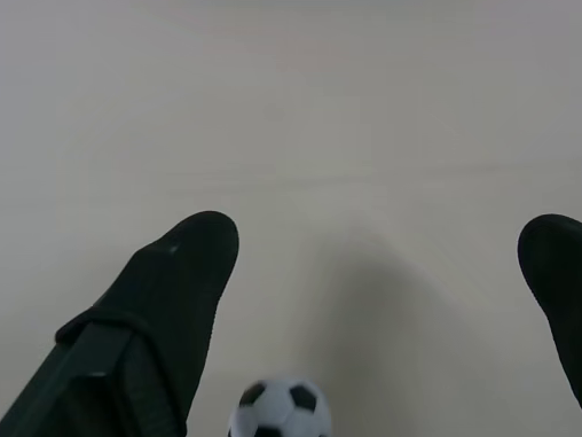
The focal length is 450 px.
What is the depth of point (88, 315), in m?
0.063
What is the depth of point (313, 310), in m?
0.124
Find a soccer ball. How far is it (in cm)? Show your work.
Pixel: (278, 432)
Edges: (228, 433), (330, 433)
Span in pixels = 330 - 228 = 102 px
True span ≈ 2.2 cm
Depth = focal length * true span / span in pixels = 450 * 2.2 / 102 = 9.7 cm
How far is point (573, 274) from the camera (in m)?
0.084
